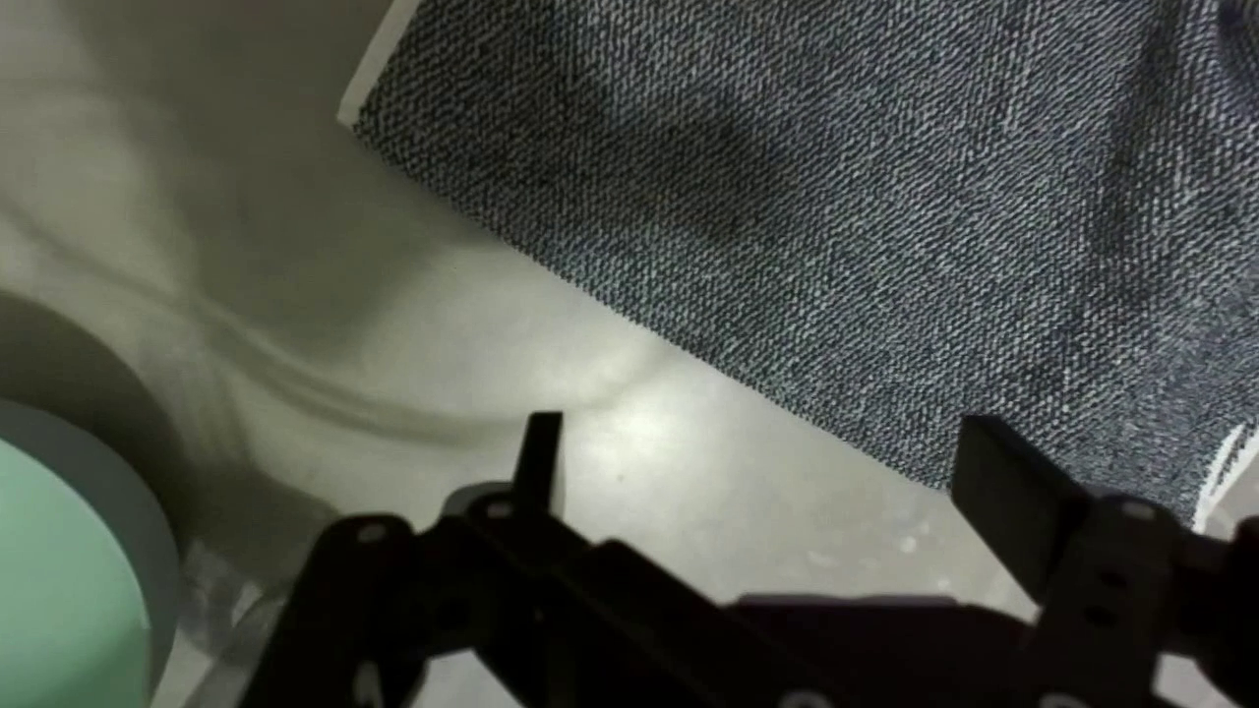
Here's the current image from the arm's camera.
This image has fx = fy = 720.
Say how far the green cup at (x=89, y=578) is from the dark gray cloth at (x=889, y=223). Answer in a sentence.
Between the green cup at (x=89, y=578) and the dark gray cloth at (x=889, y=223), the distance is 32.8 cm.
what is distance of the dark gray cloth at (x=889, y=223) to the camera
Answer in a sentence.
The camera sees the dark gray cloth at (x=889, y=223) at a depth of 27.0 cm.
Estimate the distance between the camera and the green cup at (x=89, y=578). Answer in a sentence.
Along the camera's viewing axis, the green cup at (x=89, y=578) is 27.1 cm out.
